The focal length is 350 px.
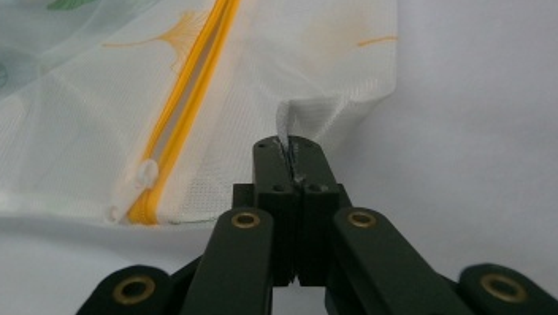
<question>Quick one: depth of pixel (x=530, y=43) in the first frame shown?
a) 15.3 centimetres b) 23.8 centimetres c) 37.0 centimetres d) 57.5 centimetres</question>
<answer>a) 15.3 centimetres</answer>
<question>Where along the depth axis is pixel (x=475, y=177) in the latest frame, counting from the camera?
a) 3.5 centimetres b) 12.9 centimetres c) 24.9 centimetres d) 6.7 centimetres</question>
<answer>b) 12.9 centimetres</answer>
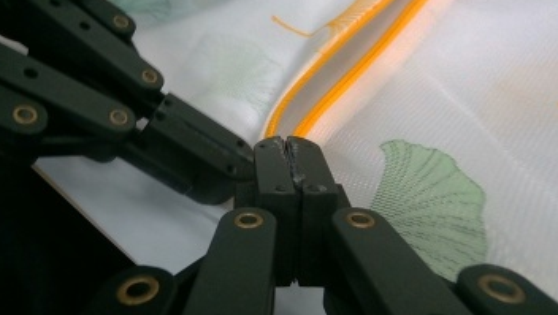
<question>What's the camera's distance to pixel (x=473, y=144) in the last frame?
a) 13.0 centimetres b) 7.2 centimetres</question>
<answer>a) 13.0 centimetres</answer>
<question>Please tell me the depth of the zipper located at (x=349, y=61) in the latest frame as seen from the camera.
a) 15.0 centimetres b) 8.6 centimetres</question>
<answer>a) 15.0 centimetres</answer>
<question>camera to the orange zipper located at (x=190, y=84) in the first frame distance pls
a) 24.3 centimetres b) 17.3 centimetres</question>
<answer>b) 17.3 centimetres</answer>
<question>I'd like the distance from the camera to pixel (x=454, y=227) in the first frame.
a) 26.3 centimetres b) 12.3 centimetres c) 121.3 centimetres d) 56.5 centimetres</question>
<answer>b) 12.3 centimetres</answer>
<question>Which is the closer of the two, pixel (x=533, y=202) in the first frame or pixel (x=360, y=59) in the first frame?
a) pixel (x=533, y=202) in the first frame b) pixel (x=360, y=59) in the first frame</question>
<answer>a) pixel (x=533, y=202) in the first frame</answer>
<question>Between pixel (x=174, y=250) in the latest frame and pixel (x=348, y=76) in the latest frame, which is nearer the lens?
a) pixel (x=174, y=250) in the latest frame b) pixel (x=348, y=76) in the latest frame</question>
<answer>a) pixel (x=174, y=250) in the latest frame</answer>
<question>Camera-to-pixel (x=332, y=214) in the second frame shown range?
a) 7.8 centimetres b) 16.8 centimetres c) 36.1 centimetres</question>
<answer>a) 7.8 centimetres</answer>
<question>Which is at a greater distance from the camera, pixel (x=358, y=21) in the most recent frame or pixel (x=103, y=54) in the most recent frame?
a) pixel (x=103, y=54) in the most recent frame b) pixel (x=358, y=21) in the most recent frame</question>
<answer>b) pixel (x=358, y=21) in the most recent frame</answer>
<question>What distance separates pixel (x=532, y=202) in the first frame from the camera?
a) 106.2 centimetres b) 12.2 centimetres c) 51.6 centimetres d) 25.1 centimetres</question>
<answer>b) 12.2 centimetres</answer>
